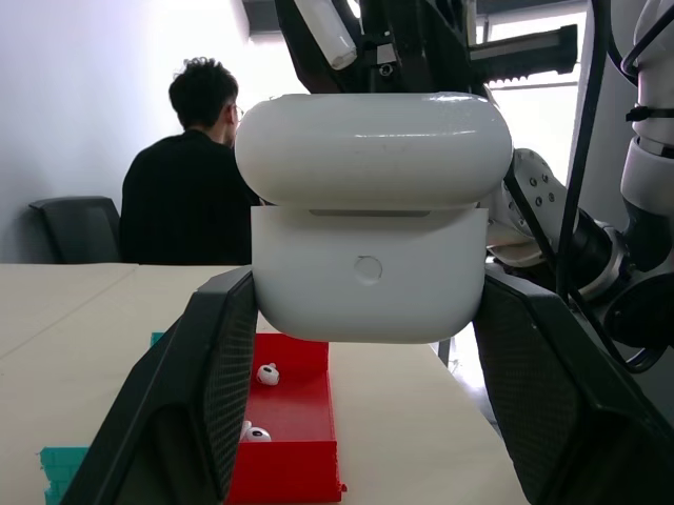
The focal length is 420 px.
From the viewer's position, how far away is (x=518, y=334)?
74 millimetres

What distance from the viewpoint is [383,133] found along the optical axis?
7.3cm

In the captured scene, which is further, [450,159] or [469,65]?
[469,65]

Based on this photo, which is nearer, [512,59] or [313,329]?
[313,329]

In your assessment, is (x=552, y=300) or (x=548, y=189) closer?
(x=552, y=300)

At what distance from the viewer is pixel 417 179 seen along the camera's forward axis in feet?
0.24

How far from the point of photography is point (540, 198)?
9.49 inches

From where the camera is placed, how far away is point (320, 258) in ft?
0.28

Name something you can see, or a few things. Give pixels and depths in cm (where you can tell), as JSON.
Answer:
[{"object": "case", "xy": [371, 220], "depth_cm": 8.5}, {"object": "person", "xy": [195, 178]}]

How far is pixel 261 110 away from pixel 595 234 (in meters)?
0.28

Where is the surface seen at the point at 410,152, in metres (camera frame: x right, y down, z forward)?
(0.013, -0.018, 0.072)

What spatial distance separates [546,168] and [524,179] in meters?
0.02

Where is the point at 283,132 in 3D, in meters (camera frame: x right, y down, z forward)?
(-0.010, -0.022, 0.075)

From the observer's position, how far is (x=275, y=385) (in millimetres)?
312

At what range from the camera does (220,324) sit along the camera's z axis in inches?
2.78

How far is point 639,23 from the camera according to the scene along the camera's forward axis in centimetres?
27.2

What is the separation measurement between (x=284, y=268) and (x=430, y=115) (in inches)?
1.63

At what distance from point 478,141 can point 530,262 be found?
0.699 feet
